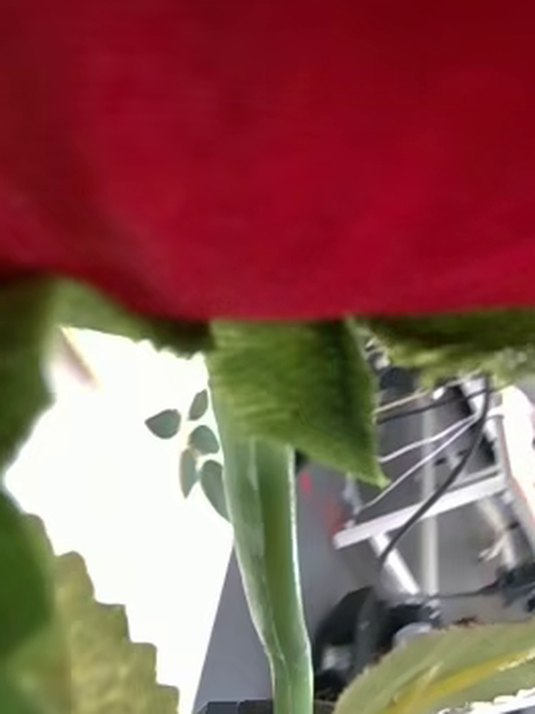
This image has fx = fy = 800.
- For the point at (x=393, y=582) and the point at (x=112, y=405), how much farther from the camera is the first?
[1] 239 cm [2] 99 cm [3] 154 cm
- [1]
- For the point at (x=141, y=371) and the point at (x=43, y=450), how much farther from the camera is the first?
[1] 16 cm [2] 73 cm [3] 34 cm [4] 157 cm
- [1]
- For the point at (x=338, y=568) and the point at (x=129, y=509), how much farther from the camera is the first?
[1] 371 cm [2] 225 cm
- [2]
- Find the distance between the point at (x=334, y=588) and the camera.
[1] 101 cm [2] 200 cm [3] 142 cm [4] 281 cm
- [4]
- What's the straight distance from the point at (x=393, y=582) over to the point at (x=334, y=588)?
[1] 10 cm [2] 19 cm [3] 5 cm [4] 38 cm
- [4]
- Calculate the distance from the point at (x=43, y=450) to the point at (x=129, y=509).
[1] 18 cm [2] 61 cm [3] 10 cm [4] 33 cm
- [3]
